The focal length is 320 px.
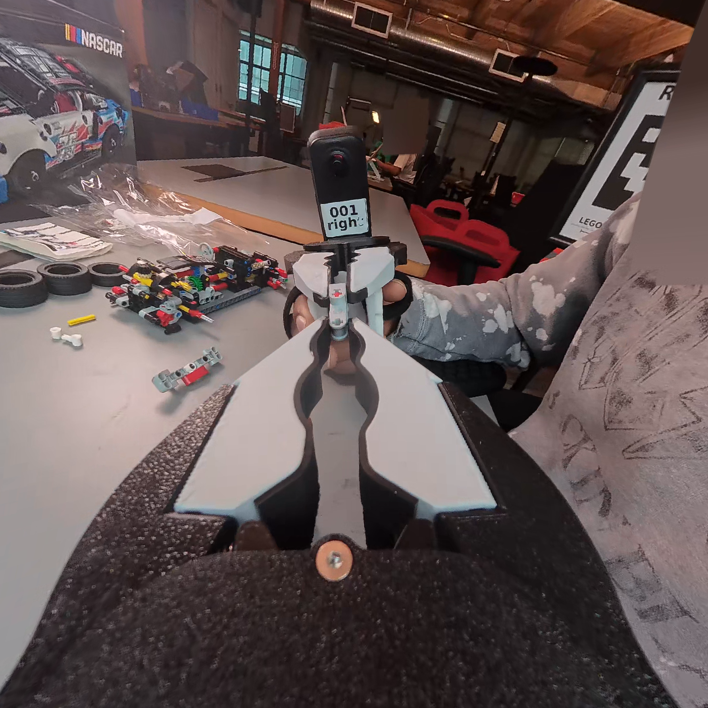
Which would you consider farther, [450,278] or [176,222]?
[450,278]

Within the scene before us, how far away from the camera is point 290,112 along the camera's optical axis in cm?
443.8

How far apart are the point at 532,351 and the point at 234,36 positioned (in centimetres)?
620.1

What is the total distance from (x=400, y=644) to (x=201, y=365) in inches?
11.33

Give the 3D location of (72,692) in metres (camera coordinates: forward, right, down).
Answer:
(0.038, -0.035, 0.041)

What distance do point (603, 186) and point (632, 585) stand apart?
73.3 centimetres

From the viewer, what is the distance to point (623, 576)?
0.182 metres

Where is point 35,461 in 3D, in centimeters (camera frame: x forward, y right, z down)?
(19.7, -20.1, 6.7)

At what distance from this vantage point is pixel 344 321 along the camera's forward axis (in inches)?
5.53

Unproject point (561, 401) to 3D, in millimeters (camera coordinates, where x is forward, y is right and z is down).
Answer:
(287, 183, 41)

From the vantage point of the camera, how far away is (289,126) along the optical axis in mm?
4434

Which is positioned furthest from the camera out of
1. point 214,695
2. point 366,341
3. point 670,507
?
point 670,507

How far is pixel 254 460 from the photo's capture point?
7.2 cm

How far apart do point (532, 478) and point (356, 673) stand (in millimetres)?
50

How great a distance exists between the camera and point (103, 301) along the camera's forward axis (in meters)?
0.350

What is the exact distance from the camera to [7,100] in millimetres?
391

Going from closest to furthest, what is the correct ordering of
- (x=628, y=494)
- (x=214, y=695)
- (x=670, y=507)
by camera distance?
(x=214, y=695) < (x=670, y=507) < (x=628, y=494)

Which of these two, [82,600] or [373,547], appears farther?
[373,547]

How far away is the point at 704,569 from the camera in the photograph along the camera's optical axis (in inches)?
6.10

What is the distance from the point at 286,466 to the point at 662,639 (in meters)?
0.222

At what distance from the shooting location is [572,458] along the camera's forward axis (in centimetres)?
24.9

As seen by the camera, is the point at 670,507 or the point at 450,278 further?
the point at 450,278

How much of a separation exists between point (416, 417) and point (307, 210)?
0.853 meters
